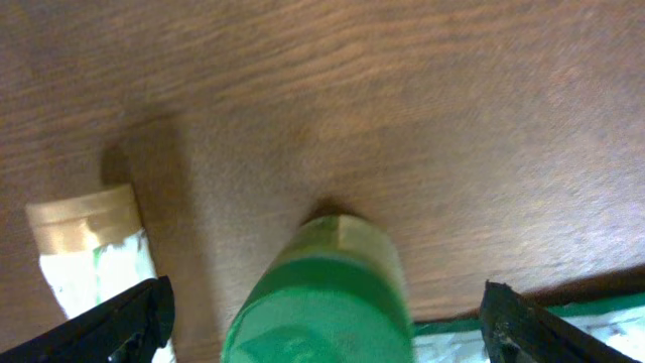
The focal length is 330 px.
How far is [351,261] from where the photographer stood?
0.394ft

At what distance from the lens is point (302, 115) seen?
6.93 inches

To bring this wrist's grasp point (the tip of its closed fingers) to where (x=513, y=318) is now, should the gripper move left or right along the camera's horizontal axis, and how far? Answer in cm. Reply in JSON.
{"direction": "right", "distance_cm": 4.7}

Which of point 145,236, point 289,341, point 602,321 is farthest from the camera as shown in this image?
point 145,236

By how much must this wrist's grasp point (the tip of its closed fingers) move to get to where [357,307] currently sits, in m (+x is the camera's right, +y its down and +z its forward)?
(0.012, 0.004, 0.005)

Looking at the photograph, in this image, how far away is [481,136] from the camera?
0.164 metres

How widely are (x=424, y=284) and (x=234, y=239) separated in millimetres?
112

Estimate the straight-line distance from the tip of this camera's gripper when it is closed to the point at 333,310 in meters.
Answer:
0.008

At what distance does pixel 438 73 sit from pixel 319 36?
2.47 inches

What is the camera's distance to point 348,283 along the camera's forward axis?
0.106 m

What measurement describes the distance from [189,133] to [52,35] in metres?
0.101

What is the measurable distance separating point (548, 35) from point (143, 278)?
0.792 feet

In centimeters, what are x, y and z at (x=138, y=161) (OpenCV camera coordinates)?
(-10.9, -1.1, 19.6)

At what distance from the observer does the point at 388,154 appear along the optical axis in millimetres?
172

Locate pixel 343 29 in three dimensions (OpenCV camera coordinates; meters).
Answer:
(0.012, -0.076, 0.165)

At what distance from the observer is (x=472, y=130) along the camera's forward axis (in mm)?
164

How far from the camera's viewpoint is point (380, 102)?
0.553ft

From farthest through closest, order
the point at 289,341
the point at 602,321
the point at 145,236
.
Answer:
the point at 145,236, the point at 602,321, the point at 289,341

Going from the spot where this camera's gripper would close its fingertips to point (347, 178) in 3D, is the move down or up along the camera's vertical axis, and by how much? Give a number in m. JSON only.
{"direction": "up", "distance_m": 0.036}

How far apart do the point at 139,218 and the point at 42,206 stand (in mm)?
44

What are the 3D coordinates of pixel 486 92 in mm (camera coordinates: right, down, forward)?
(82, -43, 160)

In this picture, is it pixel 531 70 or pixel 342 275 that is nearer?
pixel 342 275

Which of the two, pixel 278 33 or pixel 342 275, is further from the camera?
pixel 278 33

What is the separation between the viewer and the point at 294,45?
0.559ft

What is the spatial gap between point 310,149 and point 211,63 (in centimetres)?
7.3

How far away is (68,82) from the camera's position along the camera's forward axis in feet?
0.639

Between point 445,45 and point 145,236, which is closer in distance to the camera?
point 445,45
